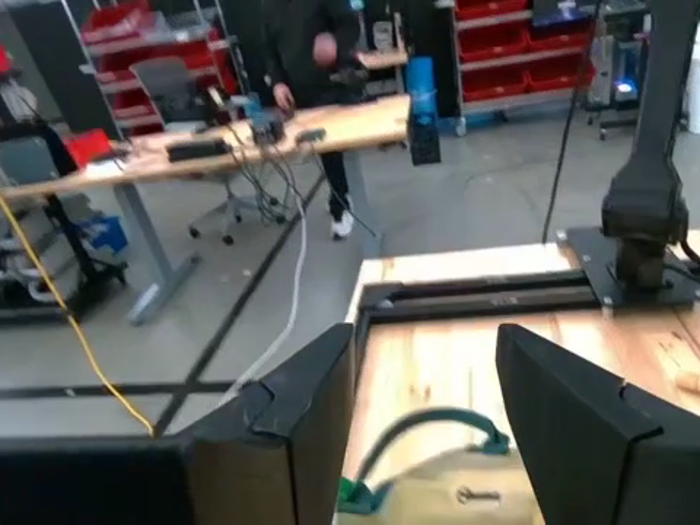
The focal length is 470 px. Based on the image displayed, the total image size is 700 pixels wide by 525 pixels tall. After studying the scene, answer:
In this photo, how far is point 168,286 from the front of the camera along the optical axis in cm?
273.1

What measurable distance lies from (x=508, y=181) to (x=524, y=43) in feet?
4.910

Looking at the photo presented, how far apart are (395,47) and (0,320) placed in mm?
3515

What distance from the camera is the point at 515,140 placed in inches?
152.26

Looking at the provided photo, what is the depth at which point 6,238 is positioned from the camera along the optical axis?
2.371 meters

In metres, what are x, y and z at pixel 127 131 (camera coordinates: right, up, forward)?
(-2.165, 1.278, 4.779)

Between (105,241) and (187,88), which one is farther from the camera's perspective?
(105,241)

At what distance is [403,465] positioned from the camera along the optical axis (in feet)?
1.470

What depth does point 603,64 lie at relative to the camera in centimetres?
370.3

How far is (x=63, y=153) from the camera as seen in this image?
7.046 feet

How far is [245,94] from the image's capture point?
4597 millimetres

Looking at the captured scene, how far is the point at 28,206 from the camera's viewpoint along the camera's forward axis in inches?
94.49

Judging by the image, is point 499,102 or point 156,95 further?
point 499,102

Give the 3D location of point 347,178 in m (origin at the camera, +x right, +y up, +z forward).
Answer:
(-0.007, 0.417, 2.362)

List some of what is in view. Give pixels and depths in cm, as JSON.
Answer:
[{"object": "bag", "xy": [458, 493], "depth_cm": 29.2}]

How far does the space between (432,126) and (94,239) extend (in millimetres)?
2181

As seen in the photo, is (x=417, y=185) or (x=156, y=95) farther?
(x=417, y=185)

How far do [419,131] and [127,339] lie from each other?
171.1 cm
